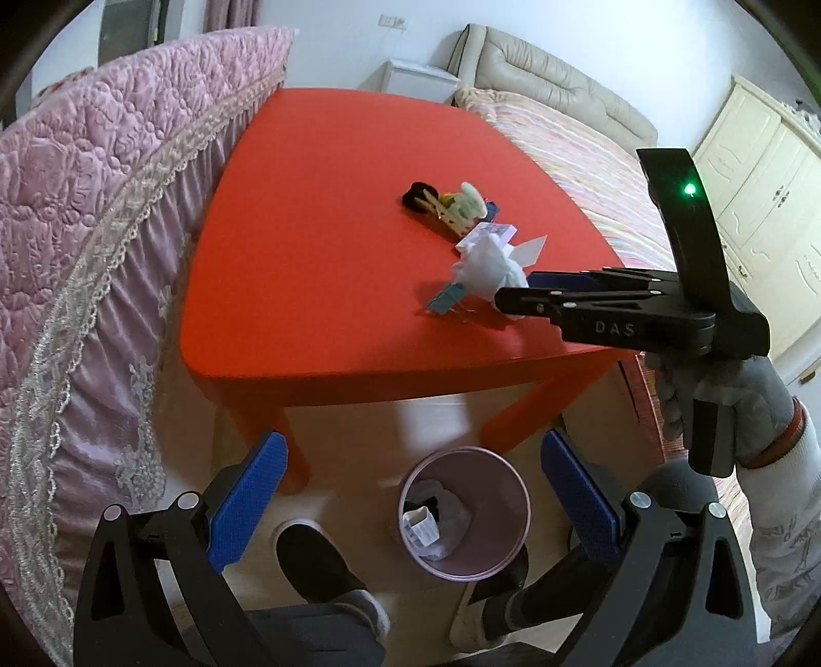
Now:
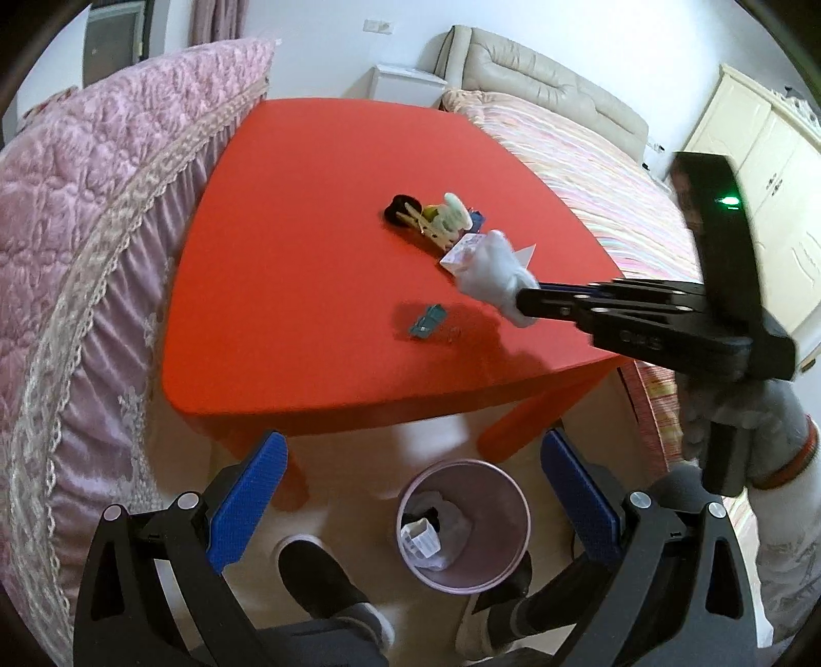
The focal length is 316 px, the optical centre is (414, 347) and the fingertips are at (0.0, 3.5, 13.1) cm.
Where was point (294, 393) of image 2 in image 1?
[311, 360]
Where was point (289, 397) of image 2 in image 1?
[302, 365]
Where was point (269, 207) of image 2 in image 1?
[289, 188]
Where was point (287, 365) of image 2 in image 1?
[304, 335]
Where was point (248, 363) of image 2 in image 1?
[265, 331]
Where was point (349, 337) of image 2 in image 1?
[366, 311]
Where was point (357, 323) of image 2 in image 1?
[374, 298]
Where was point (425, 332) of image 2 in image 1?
[441, 309]
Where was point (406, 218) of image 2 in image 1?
[424, 203]
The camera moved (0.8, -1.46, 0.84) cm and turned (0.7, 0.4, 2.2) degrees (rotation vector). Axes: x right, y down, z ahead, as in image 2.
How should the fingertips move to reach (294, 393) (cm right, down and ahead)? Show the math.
Same point in image 1: (311, 360)
Lens distortion: too large to triangulate
Depth ≈ 17.6 cm
Right of the camera ≈ -7.1 cm
Down from the camera ≈ 2.7 cm
Offset = (right, down, depth) - fingertips = (-7.1, 2.7, 17.6) - (0.0, 3.5, 13.1) = (-7.1, -0.8, 4.5) cm
Is that point where the fingertips would close? no
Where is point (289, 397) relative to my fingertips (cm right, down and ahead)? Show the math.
Same point in image 1: (302, 365)
Lens distortion: too large to triangulate
Depth ≈ 17.3 cm
Right of the camera ≈ -7.3 cm
Down from the camera ≈ 2.9 cm
Offset = (right, down, depth) - fingertips = (-7.3, 2.9, 17.3) - (0.0, 3.5, 13.1) = (-7.3, -0.6, 4.2) cm
Is that point where the fingertips would close? no
